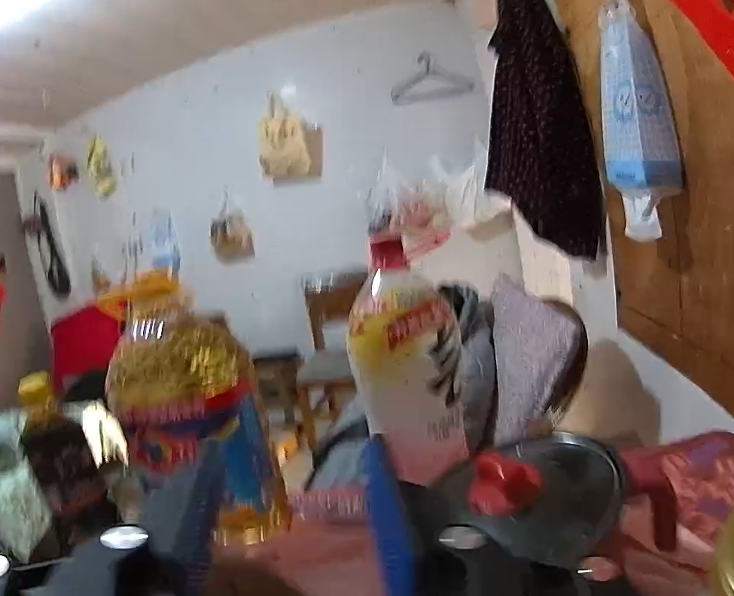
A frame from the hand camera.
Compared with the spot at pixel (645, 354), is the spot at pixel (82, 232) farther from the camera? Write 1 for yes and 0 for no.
1
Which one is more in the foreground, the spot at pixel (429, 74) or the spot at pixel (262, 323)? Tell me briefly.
That's the spot at pixel (429, 74).
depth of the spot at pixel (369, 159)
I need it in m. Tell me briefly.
2.35 meters, roughly.
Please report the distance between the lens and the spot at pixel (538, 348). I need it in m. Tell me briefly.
Its depth is about 0.88 meters.
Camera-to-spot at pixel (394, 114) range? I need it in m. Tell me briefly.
Estimated at 2.29 meters.
